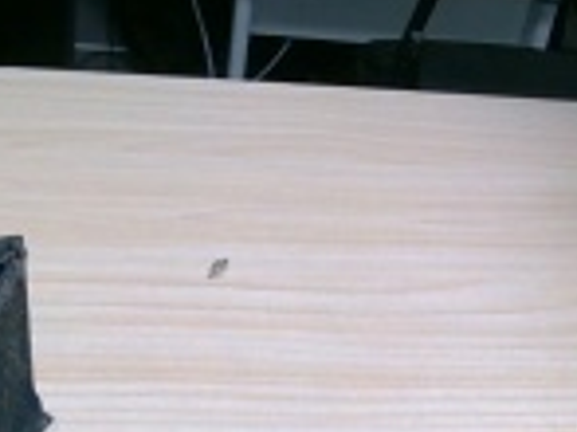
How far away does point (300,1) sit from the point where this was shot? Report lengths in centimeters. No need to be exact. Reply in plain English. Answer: Point (300,1) appears at a camera distance of 204 cm.
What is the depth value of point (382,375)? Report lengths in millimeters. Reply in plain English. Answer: In this image, the depth of point (382,375) is roughly 264 mm.
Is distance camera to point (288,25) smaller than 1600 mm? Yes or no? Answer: no
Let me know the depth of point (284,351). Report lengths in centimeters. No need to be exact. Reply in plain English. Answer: Seen from the camera, point (284,351) lies at a depth of 27 cm.
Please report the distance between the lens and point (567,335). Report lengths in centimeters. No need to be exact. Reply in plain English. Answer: The depth of point (567,335) is 30 cm.
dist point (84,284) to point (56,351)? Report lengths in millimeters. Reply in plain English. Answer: distance from point (84,284) to point (56,351) is roughly 40 mm
